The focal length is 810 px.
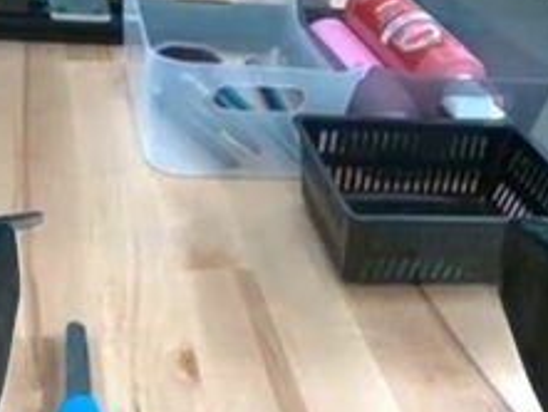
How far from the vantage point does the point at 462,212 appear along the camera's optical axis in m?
0.54

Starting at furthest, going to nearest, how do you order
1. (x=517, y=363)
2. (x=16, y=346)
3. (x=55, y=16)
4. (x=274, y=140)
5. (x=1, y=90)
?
(x=55, y=16), (x=1, y=90), (x=274, y=140), (x=517, y=363), (x=16, y=346)

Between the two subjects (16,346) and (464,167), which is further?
(464,167)

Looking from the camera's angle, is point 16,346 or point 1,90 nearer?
point 16,346

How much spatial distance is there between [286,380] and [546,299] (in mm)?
287

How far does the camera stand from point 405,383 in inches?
15.74

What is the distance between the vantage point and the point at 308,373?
393 millimetres

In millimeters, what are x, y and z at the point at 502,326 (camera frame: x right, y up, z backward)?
(120, -63, -450)

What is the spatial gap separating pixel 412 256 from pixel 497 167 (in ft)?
0.44

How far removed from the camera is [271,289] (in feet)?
1.45

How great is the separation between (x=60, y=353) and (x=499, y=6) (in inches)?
157.92

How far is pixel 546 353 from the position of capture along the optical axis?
0.11 meters

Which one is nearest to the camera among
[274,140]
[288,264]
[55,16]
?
[288,264]

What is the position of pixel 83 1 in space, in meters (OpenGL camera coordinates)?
(-0.166, 0.178, -0.679)

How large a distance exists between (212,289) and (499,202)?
21.6 centimetres

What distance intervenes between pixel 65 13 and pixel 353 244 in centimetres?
35.7

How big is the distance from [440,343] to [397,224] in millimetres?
64

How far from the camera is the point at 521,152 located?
0.53 metres

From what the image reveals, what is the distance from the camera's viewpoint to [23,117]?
0.54m

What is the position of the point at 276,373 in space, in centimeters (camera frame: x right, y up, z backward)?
(0.0, -7.7, -38.9)

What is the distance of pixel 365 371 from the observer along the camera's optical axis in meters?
0.40

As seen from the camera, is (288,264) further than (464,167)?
No

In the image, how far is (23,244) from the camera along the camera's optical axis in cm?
43.0
